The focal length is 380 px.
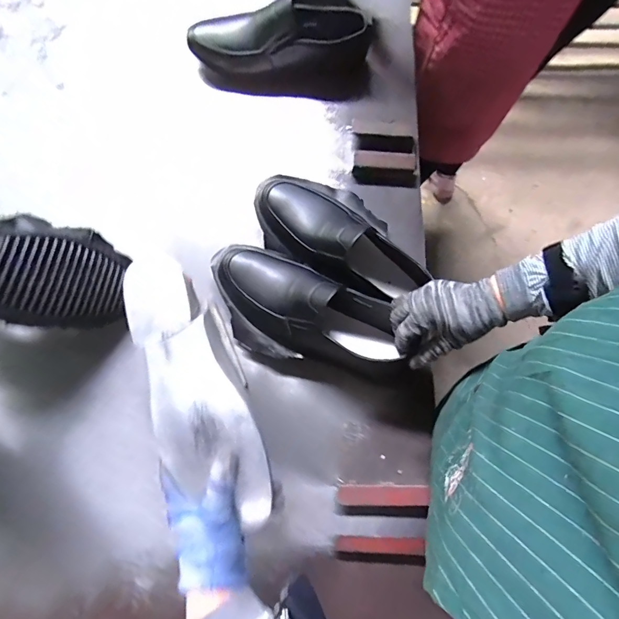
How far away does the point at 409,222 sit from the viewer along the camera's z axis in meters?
0.628

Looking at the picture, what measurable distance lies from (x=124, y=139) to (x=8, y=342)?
14.85 inches

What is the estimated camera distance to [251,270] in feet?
1.801

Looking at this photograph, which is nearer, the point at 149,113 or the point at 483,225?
the point at 149,113

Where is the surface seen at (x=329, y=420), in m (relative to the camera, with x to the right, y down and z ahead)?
(0.028, 0.159, 0.553)

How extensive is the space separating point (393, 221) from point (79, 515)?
0.624 m

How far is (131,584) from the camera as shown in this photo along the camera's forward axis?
50.0 cm

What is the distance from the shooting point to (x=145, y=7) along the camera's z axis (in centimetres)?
69.4

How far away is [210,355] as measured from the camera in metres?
0.389

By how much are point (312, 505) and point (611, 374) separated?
0.435 m

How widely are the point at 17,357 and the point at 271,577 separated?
466 mm

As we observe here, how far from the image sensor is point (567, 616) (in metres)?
0.168

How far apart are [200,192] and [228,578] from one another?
551mm

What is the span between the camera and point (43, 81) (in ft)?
2.131

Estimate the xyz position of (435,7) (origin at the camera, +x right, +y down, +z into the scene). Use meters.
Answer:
(0.237, -0.569, 0.723)

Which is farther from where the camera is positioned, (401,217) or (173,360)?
(401,217)

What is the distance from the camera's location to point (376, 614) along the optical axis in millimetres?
549

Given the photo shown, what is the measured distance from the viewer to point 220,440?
0.363m

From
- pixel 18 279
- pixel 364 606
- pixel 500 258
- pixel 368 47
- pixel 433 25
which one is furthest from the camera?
pixel 500 258

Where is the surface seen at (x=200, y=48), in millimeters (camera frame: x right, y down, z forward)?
(-181, -432, 637)

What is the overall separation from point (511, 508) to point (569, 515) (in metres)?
0.030

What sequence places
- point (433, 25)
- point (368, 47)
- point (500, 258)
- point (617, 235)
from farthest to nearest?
point (500, 258)
point (433, 25)
point (368, 47)
point (617, 235)
